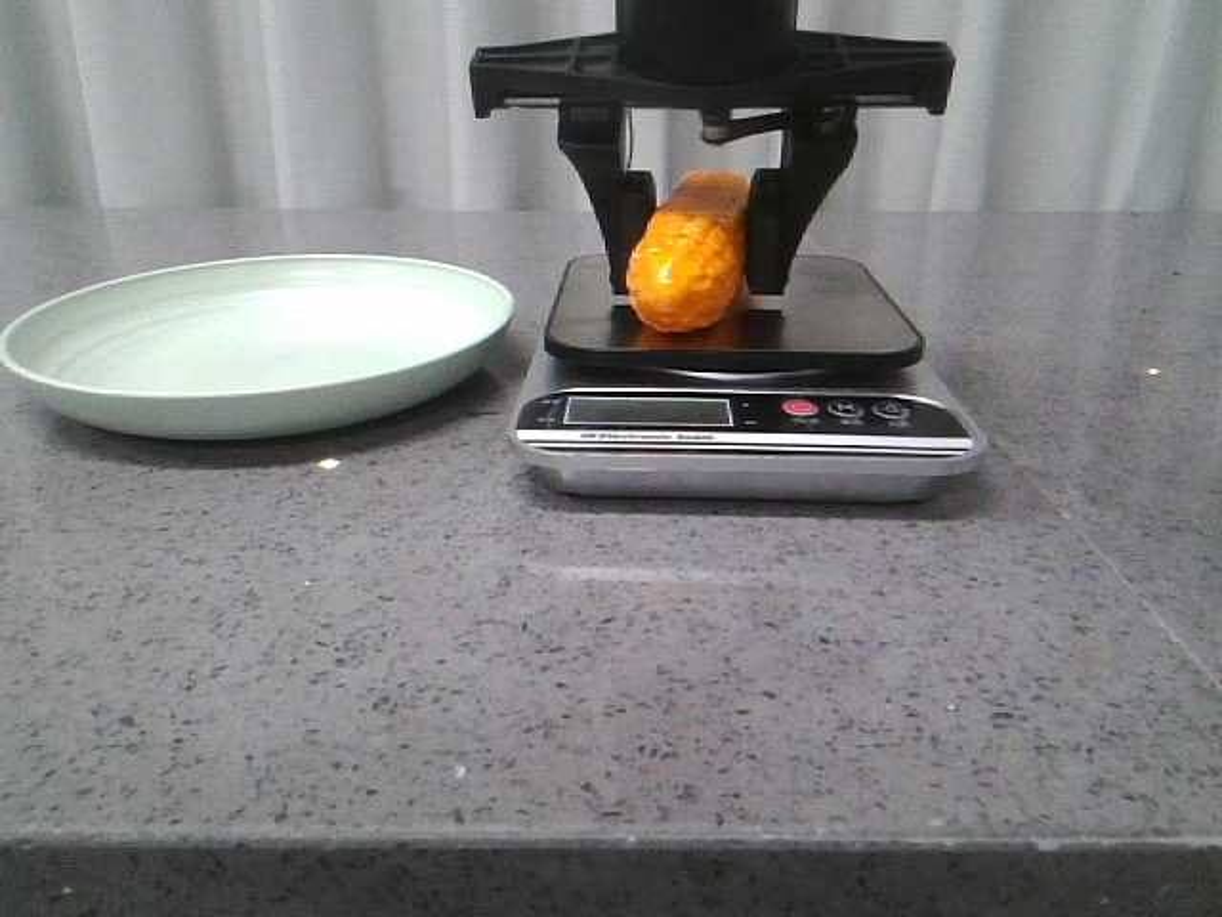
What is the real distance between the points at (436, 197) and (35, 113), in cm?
33.7
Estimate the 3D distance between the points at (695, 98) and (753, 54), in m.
0.022
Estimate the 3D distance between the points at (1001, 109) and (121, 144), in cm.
72.8
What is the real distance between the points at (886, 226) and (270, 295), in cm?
56.2
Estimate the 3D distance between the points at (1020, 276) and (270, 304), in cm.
66.7
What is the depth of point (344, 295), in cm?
47.7
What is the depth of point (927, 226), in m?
0.770
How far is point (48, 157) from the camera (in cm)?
81.0
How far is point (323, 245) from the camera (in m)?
0.777
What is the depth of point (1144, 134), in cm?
73.6
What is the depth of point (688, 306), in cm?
31.0
